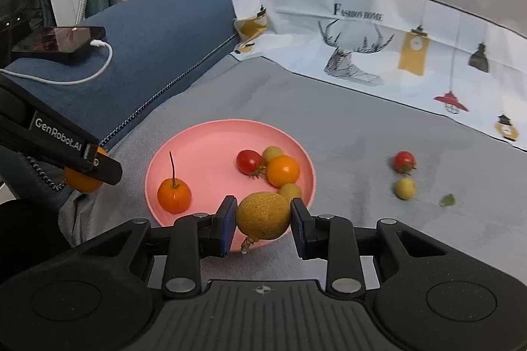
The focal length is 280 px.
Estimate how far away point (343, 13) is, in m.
0.589
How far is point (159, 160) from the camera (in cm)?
33.6
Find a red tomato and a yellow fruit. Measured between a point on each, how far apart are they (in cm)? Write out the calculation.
Red tomato: pixel (249, 161), depth ≈ 33.8 cm
Yellow fruit: pixel (263, 214), depth ≈ 13.0 cm
Gap across the image ≈ 2.0 cm
Depth gap = 33.8 - 13.0 = 20.8 cm
Distance = √(gap across the image² + depth gap²) = √(2.0² + 20.8²) = 20.9 cm
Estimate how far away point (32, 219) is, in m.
0.237
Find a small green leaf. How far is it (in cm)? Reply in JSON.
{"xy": [447, 200], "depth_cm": 31.1}
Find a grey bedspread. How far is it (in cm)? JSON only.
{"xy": [472, 164], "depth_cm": 35.5}
